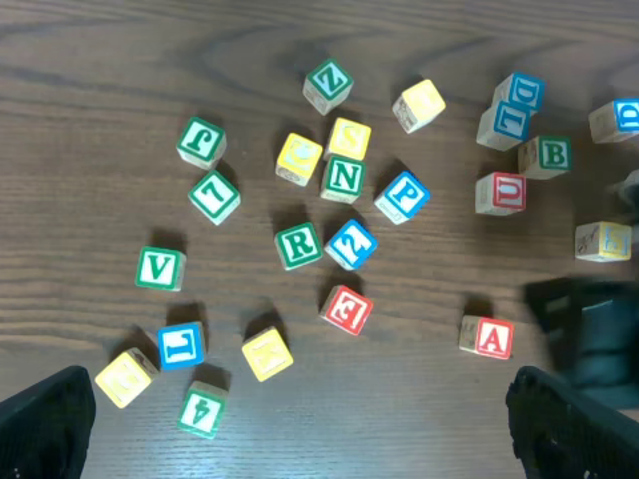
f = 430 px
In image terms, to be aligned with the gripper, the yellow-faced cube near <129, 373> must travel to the right.
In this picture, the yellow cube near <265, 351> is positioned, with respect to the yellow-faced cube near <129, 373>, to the right.
